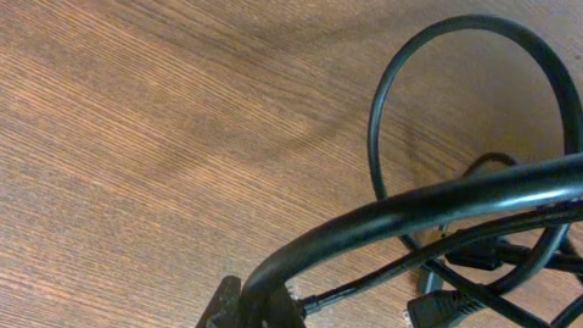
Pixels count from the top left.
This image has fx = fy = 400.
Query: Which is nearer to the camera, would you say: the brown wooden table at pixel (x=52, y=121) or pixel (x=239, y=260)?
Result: The brown wooden table at pixel (x=52, y=121).
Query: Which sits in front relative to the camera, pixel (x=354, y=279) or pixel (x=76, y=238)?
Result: Pixel (x=76, y=238).
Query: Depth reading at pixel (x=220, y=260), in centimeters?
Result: 25.7 centimeters.
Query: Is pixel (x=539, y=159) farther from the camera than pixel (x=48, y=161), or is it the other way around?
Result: Pixel (x=539, y=159).
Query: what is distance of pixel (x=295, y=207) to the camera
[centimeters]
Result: 28.0 centimeters.
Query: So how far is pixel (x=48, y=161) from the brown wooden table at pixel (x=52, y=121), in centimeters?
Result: 2.4 centimeters.
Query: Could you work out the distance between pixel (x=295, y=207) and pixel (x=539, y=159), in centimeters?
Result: 24.9 centimeters.
